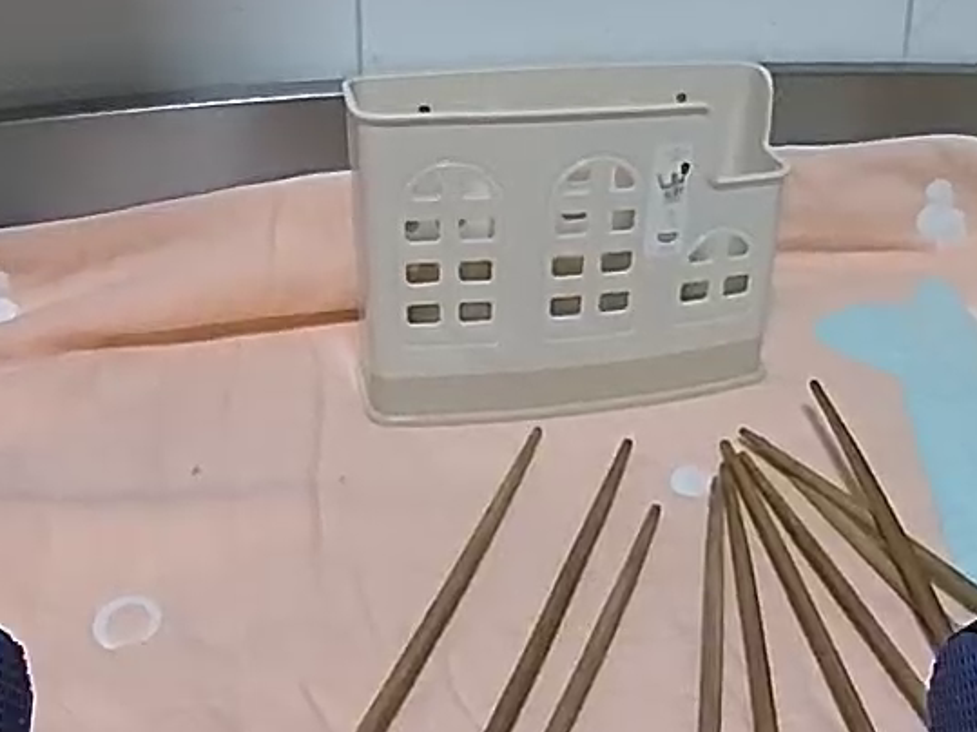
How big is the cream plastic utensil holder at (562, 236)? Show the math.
Real size ~ 18.9 cm
Opposite edges: (360, 250), (777, 231)
Apparent size = sqrt((777 - 360)**2 + (250 - 231)**2) = 417 px
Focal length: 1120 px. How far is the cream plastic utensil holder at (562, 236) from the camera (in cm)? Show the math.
Distance from the camera = focal length * real size / apparent size = 1120 * 18.9 / 417 = 50.8 cm
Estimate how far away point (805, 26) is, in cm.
62.3
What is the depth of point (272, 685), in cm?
35.2
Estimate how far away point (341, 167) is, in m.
0.58
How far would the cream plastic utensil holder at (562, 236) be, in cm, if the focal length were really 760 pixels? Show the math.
Distance from the camera = focal length * real size / apparent size = 760 * 18.9 / 417 = 34.4 cm
